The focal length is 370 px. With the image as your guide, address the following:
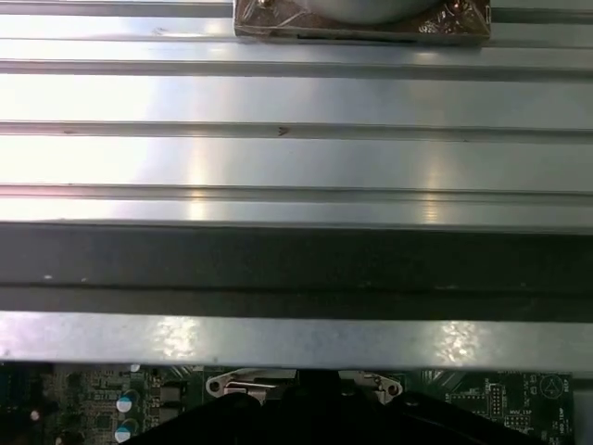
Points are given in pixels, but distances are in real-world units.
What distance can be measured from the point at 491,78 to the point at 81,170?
260mm

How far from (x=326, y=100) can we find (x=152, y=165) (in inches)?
4.50

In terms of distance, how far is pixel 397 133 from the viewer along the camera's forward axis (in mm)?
226

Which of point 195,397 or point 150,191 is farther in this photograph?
point 150,191

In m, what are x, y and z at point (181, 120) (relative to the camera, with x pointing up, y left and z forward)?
(0.066, 0.070, 0.226)

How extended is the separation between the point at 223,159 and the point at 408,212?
0.116 metres

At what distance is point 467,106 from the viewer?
0.226 metres

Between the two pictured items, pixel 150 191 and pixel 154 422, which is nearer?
pixel 154 422

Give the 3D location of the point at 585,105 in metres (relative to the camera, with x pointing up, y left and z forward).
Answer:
(0.075, -0.179, 0.224)

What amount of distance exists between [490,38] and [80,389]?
0.316m

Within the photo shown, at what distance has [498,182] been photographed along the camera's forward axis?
0.730 ft

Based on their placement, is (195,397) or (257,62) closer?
(195,397)

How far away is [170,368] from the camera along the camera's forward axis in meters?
0.193

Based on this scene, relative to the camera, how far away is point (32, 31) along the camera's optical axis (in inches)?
9.08

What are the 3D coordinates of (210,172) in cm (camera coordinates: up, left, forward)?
(3.3, 5.1, 22.4)

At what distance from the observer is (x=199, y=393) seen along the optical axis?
192 millimetres

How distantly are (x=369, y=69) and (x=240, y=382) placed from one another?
198 millimetres

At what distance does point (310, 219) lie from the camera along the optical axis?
0.222 m

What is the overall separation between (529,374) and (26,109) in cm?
33.0

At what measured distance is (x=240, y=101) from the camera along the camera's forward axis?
22.8 centimetres

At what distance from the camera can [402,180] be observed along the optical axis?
0.224 metres
